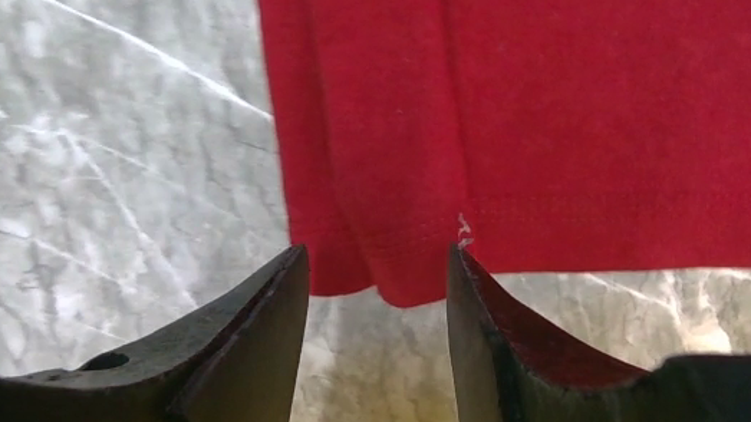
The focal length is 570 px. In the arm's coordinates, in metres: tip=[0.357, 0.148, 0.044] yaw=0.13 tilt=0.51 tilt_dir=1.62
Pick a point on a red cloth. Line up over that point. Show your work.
Red cloth: pixel (570, 55)
Going straight down, the gripper lands at: (374, 230)
Offset right in the picture ≈ 0.057 m
Offset up in the picture ≈ 0.049 m
Picture right, in the arm's axes = (cos(yaw), sin(yaw)) = (cos(0.13), sin(0.13)) = (0.992, 0.130)
Picture up, in the arm's axes = (-sin(yaw), cos(yaw)) = (-0.130, 0.992)
Move = offset right · picture right + offset up · picture up = 0.057 · (0.992, 0.130) + 0.049 · (-0.130, 0.992) = (0.050, 0.056) m
Target = tip + move = (0.357, 0.148) + (0.050, 0.056) = (0.407, 0.204) m
Length of the move = √(0.050² + 0.056²) = 0.075 m
Lined up before the move (within 0.02 m)? 0.075 ≥ 0.02, so no
